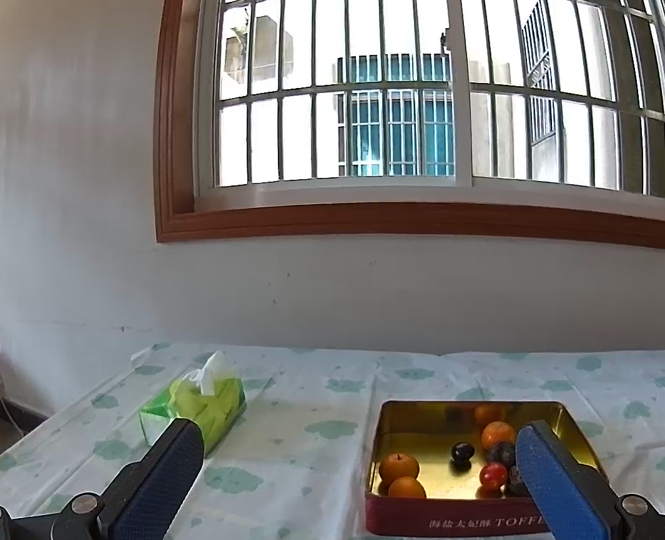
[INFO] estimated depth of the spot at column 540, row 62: 85.6 centimetres
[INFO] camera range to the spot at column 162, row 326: 99.2 centimetres
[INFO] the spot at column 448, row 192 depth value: 85.5 centimetres
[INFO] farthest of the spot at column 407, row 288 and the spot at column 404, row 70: the spot at column 404, row 70
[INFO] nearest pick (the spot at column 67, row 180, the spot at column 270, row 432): the spot at column 270, row 432
